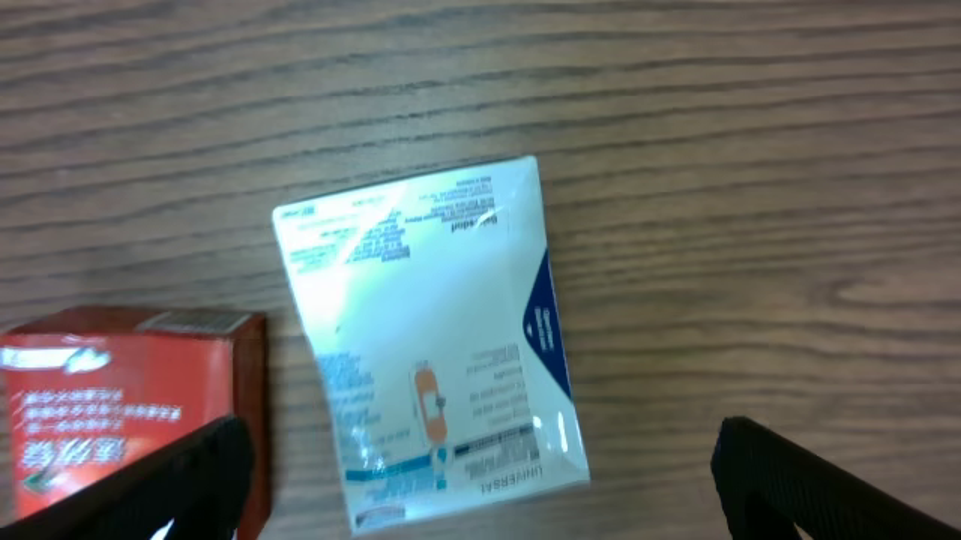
> Estimate how much forward motion is left before the fingertips come level with the red box near <125, 374>. Use cm. Tell me briefly.
Around 5.4 centimetres forward.
> Would the gripper still be short of the white box near <418, 263> after advancing 10 centimetres in the direction it points?
No.
> Right or left: which way to slide the gripper toward the white box near <418, 263>? Tell me briefly.
The answer is left.
> Which way, up or down in the wrist camera picture, should the jaws move so they point straight at the white box near <418, 263>? Tell me briefly.
Camera frame says up.
> From the wrist camera, does the red box near <125, 374> show up left or right of the gripper? Tell me briefly.
It's left for the red box near <125, 374>.
